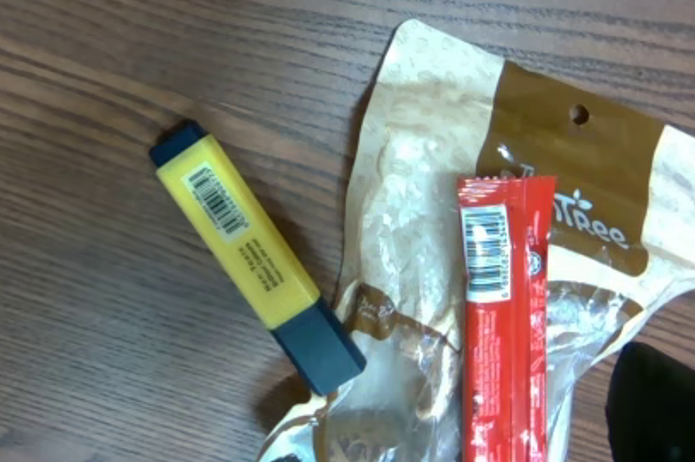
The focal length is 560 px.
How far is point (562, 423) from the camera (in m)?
0.220
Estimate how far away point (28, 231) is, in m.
0.224
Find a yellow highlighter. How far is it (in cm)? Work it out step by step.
Position in the image: (199, 177)
Opposite edges: (170, 134), (343, 384)
Apparent size = √((343 - 170)² + (384 - 134)²) = 304 px
True size ≈ 11.6 cm
Depth = focal length · true size / apparent size = 560 · 11.6 / 304 = 21.4 cm
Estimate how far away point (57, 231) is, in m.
0.224
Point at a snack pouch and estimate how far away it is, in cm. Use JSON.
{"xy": [469, 117], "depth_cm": 20.3}
